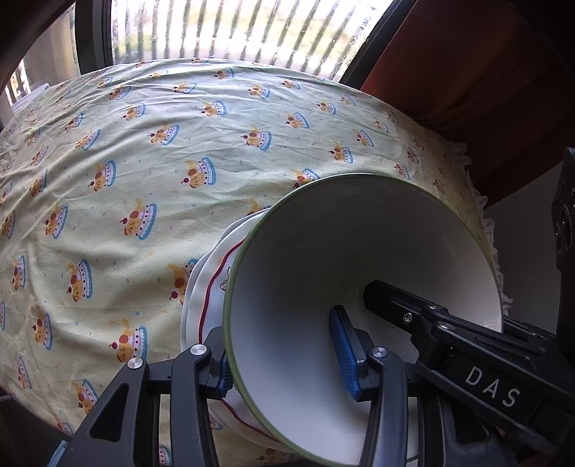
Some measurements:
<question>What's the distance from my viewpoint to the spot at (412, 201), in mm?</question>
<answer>The spot at (412, 201) sits about 102 mm away.</answer>
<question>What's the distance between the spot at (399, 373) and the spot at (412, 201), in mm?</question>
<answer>~84 mm</answer>
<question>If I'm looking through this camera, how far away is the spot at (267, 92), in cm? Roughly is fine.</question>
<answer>Estimated at 28 cm.</answer>
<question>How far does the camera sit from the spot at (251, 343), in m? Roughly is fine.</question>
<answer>The spot at (251, 343) sits about 0.08 m away.</answer>
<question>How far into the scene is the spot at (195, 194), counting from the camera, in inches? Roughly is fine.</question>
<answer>Depth: 8 in.</answer>
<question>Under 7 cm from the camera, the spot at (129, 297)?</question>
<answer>no</answer>
